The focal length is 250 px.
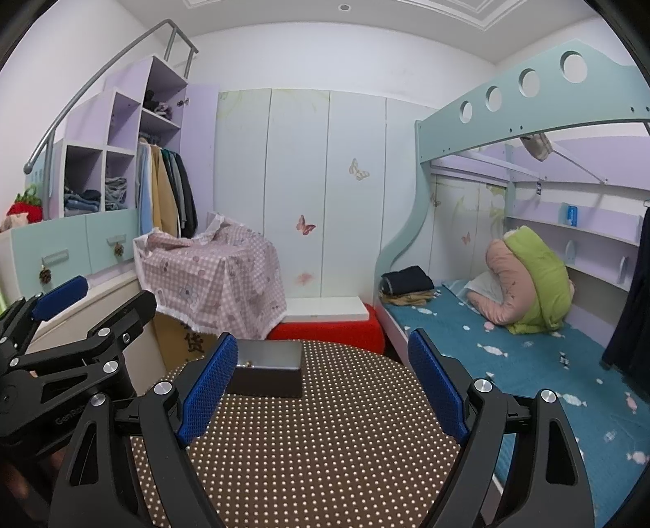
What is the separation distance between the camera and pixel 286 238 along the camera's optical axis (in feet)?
5.572

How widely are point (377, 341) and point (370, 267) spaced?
0.534m

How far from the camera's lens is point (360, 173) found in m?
1.636

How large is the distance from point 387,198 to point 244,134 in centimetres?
108.0

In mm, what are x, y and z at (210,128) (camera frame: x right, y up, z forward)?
(-764, 922, 1415)

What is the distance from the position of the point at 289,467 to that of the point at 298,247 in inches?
59.63

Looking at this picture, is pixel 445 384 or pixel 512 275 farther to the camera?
pixel 512 275

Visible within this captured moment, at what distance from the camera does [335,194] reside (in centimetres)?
165.7

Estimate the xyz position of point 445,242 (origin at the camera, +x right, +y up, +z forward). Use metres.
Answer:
(0.915, 0.169, 1.775)

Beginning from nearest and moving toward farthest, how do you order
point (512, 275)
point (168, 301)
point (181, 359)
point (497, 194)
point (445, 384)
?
point (445, 384) < point (168, 301) < point (181, 359) < point (512, 275) < point (497, 194)

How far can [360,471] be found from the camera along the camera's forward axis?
0.253 m

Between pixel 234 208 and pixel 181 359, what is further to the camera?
pixel 234 208

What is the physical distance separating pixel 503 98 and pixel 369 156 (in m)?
1.036

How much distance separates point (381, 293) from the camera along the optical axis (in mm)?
1660

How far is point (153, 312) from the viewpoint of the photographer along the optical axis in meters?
0.126

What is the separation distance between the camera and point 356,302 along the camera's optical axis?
1.697m

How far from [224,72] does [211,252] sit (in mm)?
1428

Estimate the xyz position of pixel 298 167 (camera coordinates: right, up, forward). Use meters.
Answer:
(-0.173, 0.640, 1.596)

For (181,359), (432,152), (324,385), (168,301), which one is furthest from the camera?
(432,152)

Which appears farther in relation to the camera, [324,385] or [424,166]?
[424,166]

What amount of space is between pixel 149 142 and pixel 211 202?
634 mm

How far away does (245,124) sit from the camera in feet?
4.888

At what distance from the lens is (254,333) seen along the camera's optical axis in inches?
45.48
